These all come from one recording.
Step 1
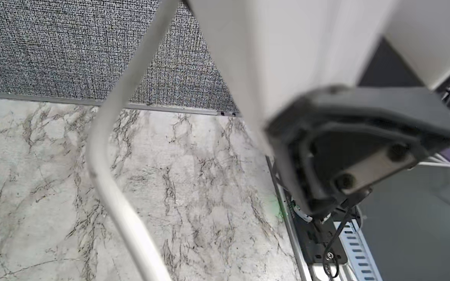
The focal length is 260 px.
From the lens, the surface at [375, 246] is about 49 centimetres away.
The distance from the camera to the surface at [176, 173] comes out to 48 centimetres.
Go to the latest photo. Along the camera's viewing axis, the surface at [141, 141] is 50 centimetres out.
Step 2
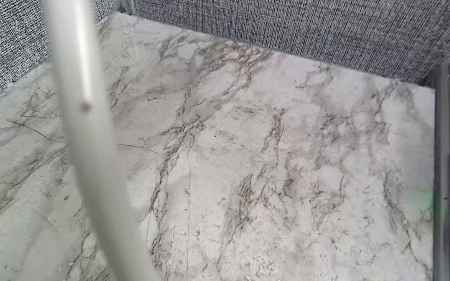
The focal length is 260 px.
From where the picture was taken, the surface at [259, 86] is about 48 centimetres away.
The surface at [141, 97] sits 44 centimetres from the camera.
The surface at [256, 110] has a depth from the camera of 44 centimetres.
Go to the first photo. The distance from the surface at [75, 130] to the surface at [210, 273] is 36 centimetres.
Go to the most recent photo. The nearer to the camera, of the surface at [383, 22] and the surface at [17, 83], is the surface at [17, 83].
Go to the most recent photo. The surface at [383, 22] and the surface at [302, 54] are 14 centimetres apart.
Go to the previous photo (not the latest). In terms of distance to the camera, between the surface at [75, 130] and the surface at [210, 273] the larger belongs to the surface at [75, 130].
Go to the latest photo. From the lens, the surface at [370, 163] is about 39 centimetres away.
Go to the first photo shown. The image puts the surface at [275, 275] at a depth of 40 centimetres.
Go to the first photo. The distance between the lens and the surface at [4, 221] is 33 centimetres.
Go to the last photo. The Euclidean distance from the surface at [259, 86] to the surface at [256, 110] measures 6 centimetres.
